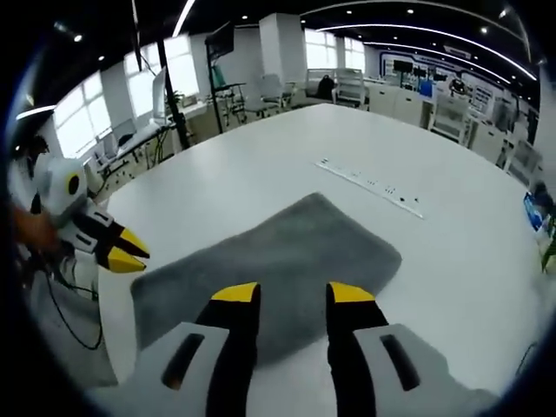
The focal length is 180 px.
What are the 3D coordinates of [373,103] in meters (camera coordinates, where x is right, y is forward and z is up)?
(1.212, 2.115, 1.398)

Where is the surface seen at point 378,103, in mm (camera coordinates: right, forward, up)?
(1256, 2064, 1379)

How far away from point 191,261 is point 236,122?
317.1 cm

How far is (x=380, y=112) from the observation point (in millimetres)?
2107

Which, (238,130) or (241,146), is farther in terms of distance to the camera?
(238,130)

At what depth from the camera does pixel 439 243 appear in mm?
216

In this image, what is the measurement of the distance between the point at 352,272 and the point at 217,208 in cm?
26.1

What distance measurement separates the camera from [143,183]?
47.4cm

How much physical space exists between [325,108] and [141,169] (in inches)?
128.63

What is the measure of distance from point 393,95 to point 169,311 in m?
2.745

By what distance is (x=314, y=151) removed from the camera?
473 mm

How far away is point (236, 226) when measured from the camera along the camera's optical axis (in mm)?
296

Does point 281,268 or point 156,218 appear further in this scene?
point 156,218

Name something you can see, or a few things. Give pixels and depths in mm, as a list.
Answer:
- thin white strip (371,187): 339 mm

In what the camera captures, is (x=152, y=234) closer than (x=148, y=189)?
Yes

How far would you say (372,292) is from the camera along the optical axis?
7.34 inches

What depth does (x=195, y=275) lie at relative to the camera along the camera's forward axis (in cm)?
22.7

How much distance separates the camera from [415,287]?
177 millimetres
